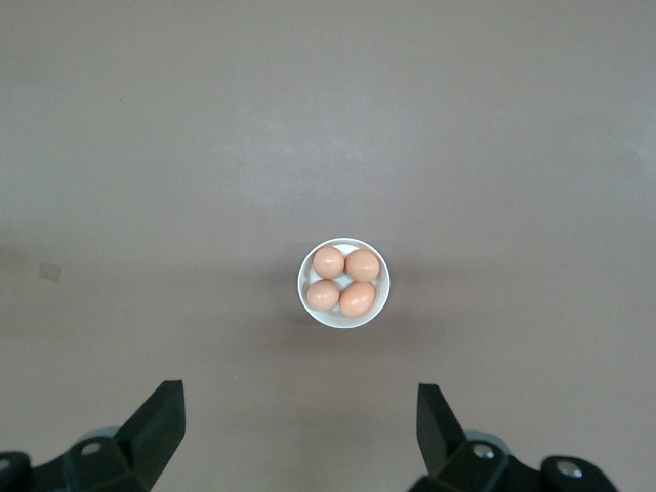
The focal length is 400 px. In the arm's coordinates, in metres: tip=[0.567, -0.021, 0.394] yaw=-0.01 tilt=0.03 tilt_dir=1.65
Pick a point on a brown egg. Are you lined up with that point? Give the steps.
Brown egg: at (359, 296)
Going straight down, the gripper lands at: (320, 271)
Gap right in the image ≈ 0.050 m
Gap up in the image ≈ -0.033 m
Image right, in the arm's axes = (cos(yaw), sin(yaw)) = (cos(-0.01), sin(-0.01)) = (1.000, -0.010)
Image up, in the arm's axes = (-sin(yaw), cos(yaw)) = (0.010, 1.000)
Move = gap right * image right + gap up * image up = 0.050 * (1.000, -0.010) + (-0.033) * (0.010, 1.000) = (0.050, -0.034) m
Target = tip + move = (0.567, -0.021) + (0.050, -0.034) = (0.617, -0.055) m
Distance to move = sqrt(0.050^2 + (-0.034)^2) = 0.060 m
Lined up (within 0.02 m)? 0.060 >= 0.02, so no
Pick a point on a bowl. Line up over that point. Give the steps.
Bowl: at (331, 318)
Going straight down, the gripper lands at: (320, 271)
Gap right in the image ≈ 0.014 m
Gap up in the image ≈ -0.065 m
Image right, in the arm's axes = (cos(yaw), sin(yaw)) = (cos(-0.01), sin(-0.01)) = (1.000, -0.010)
Image up, in the arm's axes = (-sin(yaw), cos(yaw)) = (0.010, 1.000)
Move = gap right * image right + gap up * image up = 0.014 * (1.000, -0.010) + (-0.065) * (0.010, 1.000) = (0.013, -0.065) m
Target = tip + move = (0.567, -0.021) + (0.013, -0.065) = (0.580, -0.086) m
Distance to move = sqrt(0.013^2 + (-0.065)^2) = 0.066 m
Already lined up (within 0.02 m)? 0.066 >= 0.02, so no
